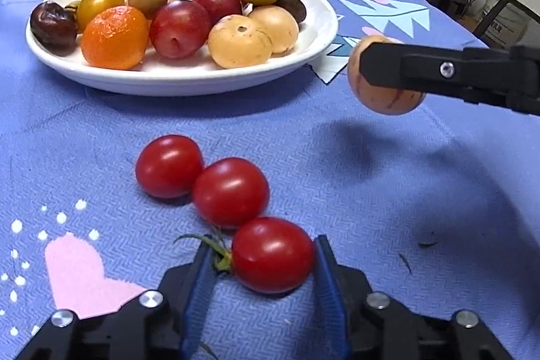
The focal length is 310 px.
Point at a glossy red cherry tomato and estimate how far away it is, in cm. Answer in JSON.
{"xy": [273, 253], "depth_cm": 10.5}
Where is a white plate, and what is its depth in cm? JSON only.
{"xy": [193, 76], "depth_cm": 14.1}
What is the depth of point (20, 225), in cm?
11.1
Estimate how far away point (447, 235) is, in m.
0.15
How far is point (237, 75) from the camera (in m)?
0.15
